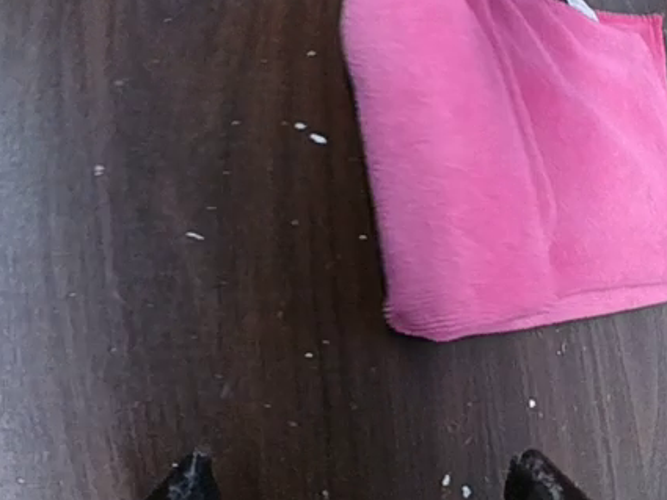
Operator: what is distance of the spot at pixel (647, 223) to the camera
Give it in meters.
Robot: 0.21 meters
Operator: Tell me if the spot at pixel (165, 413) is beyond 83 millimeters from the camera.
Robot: yep
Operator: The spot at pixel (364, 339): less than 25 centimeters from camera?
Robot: yep
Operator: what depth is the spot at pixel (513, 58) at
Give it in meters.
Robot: 0.19 meters
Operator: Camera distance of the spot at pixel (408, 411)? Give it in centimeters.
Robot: 16 centimeters
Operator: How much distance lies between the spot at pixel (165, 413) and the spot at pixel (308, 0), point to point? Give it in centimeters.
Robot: 15 centimeters
